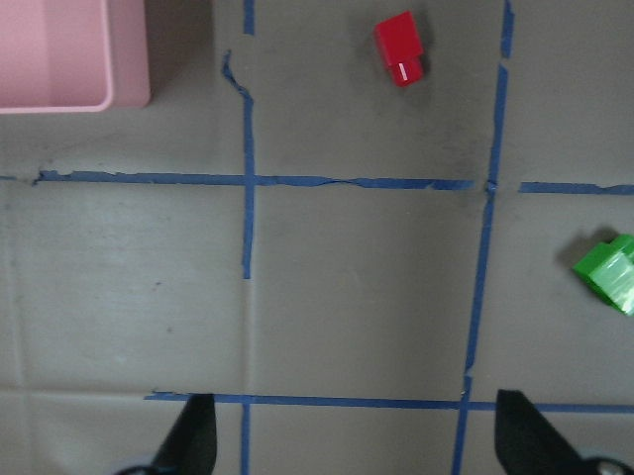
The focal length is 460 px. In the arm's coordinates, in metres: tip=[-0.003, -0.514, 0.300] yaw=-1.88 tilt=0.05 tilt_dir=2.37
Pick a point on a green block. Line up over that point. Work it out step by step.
Green block: pixel (606, 269)
Going straight down, the gripper lands at: (337, 247)
Offset right in the picture ≈ 0.256 m
Offset up in the picture ≈ -0.022 m
Picture right, in the arm's axes = (cos(yaw), sin(yaw)) = (cos(-1.88), sin(-1.88)) = (-0.304, -0.953)
Picture up, in the arm's axes = (-sin(yaw), cos(yaw)) = (0.953, -0.304)
Move = offset right × picture right + offset up × picture up = 0.256 × (-0.304, -0.953) + (-0.022) × (0.953, -0.304) = (-0.099, -0.237) m
Target = tip + move = (-0.003, -0.514) + (-0.099, -0.237) = (-0.102, -0.751) m
Length of the move = √((-0.099)² + (-0.237)²) = 0.257 m
Lined up already (within 0.02 m)? 0.257 ≥ 0.02, so no
